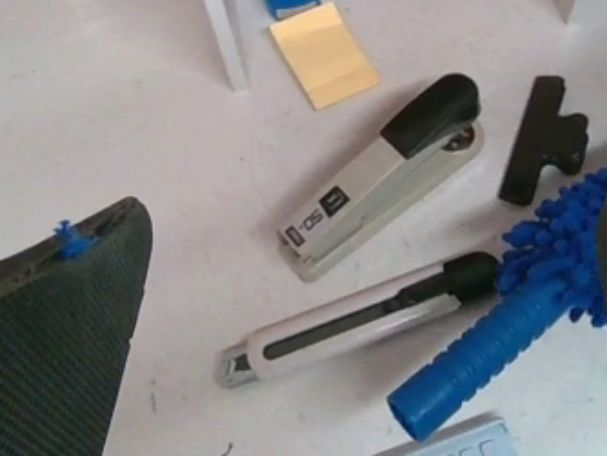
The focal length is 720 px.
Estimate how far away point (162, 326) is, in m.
0.41
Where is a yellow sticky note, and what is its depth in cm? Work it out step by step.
Pixel: (326, 57)
Endpoints: (295, 71), (353, 38)
Span in pixels = sqrt((353 - 295)^2 + (71 - 38)^2) = 67 px
True span: about 4.9 cm
Distance from the camera = focal length * true span / span in pixels = 720 * 4.9 / 67 = 52.7 cm
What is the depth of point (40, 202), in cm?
45.2
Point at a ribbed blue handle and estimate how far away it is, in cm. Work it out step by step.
Pixel: (429, 396)
Endpoints: (400, 424), (560, 284)
Span in pixels = sqrt((560 - 400)^2 + (424 - 284)^2) = 213 px
True span: about 10.1 cm
Distance from the camera = focal length * true span / span in pixels = 720 * 10.1 / 213 = 34.1 cm
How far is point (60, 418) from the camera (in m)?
0.11
